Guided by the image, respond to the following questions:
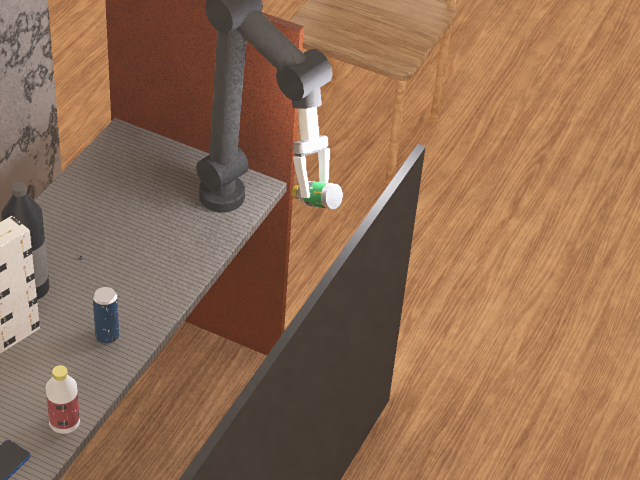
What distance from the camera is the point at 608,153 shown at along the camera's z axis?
4.91m

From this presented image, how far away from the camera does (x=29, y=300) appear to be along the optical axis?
323.1cm

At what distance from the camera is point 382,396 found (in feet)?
13.11

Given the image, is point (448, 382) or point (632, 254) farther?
point (632, 254)

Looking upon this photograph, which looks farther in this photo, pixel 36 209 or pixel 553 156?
pixel 553 156

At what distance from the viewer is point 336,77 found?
201.33 inches

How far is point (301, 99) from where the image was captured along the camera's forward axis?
10.796ft

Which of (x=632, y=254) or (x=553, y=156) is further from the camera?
(x=553, y=156)

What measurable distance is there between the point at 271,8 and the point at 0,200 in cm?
180.7

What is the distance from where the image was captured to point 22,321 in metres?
3.25

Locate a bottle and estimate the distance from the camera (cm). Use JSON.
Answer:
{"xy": [320, 195], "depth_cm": 332.9}

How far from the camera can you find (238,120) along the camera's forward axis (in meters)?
3.46

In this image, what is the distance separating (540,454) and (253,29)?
1481 millimetres

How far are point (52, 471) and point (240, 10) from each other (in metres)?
1.05

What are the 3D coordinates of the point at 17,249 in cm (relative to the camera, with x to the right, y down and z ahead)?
(-63.3, 2.0, 310.7)

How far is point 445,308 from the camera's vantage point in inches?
171.58

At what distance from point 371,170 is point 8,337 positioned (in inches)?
70.99

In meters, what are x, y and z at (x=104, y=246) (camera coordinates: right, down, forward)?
(-0.510, 0.015, 3.513)
